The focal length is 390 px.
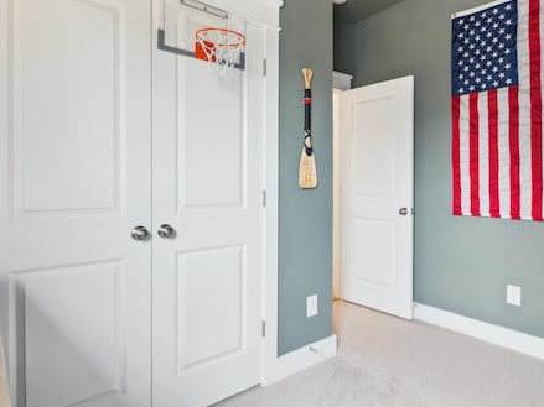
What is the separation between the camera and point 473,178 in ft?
8.95

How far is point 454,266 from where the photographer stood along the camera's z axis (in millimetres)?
2926

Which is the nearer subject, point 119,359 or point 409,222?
point 119,359

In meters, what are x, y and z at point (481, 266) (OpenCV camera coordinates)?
(1.55, 0.47, 2.75)

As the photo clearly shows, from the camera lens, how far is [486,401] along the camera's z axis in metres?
1.94

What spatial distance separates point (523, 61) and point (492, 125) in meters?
0.46

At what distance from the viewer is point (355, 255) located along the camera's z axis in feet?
11.6

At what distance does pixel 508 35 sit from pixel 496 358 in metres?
2.17

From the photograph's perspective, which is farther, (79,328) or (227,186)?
(227,186)

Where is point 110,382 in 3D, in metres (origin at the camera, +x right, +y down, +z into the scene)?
(-0.66, 0.74, 1.71)

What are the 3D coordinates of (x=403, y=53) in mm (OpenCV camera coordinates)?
(1137, -1296, 3182)

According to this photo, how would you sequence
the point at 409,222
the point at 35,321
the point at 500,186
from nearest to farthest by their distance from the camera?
the point at 35,321
the point at 500,186
the point at 409,222

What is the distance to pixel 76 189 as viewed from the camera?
160 cm

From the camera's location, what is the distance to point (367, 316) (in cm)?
325

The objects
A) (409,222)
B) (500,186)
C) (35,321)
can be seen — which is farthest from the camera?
(409,222)

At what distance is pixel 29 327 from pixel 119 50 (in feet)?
3.74

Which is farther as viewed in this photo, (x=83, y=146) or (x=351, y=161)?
(x=351, y=161)

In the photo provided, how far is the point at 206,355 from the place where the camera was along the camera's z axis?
199 centimetres

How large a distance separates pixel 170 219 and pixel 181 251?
0.17 meters

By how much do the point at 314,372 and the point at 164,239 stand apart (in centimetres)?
123

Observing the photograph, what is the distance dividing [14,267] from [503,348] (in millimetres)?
2850

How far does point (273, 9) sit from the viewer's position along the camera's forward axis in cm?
211

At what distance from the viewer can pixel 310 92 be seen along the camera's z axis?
2.32 metres
